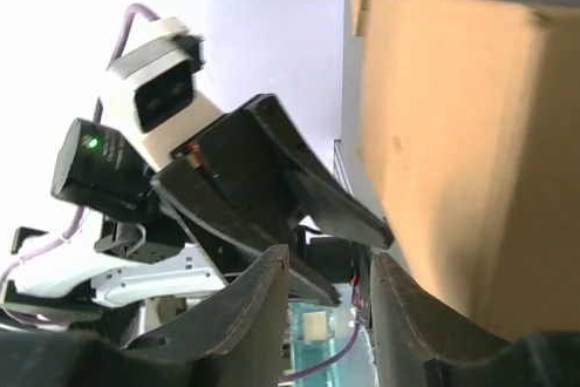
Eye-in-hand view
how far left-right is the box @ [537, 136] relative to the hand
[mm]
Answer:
right 47
